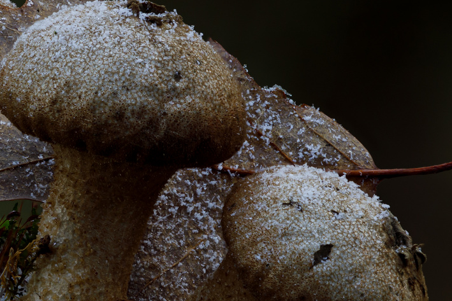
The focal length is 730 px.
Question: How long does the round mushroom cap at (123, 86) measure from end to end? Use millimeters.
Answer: 30mm

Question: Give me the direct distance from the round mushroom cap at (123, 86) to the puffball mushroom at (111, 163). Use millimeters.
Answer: 13mm

